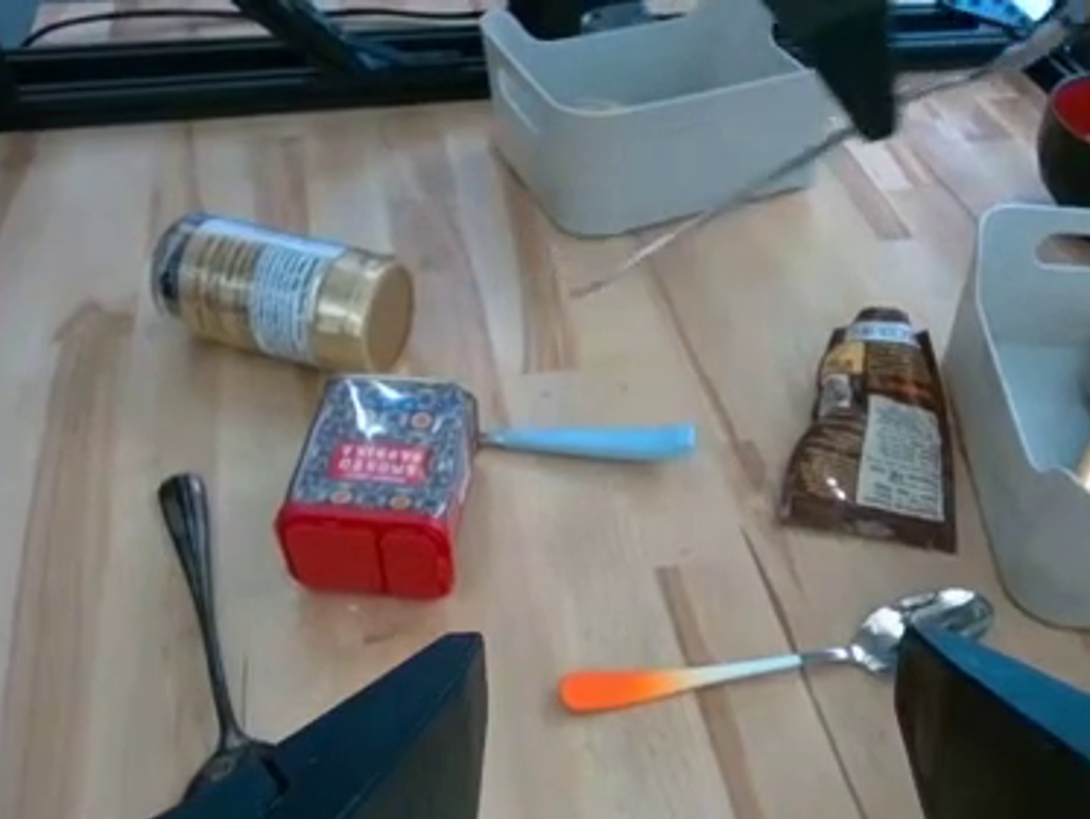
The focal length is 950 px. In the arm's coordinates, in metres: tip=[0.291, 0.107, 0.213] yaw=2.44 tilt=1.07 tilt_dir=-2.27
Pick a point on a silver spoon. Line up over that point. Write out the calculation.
Silver spoon: pixel (957, 612)
Going straight down, the gripper lands: below the image
Error right in the image ≈ 0.116 m
Error up in the image ≈ 0.153 m
Image right, in the arm's axes = (cos(yaw), sin(yaw)) = (cos(2.44), sin(2.44)) = (-0.764, 0.645)
Image up, in the arm's axes = (-sin(yaw), cos(yaw)) = (-0.645, -0.764)
Move = error right * image right + error up * image up = 0.116 * (-0.764, 0.645) + 0.153 * (-0.645, -0.764) = (-0.187, -0.042) m
Goal = tip + move = (0.291, 0.107) + (-0.187, -0.042) = (0.104, 0.065) m
Length of the move = sqrt((-0.187)^2 + (-0.042)^2) = 0.192 m
Lined up before the move (within 0.02 m)? 0.192 >= 0.02, so no
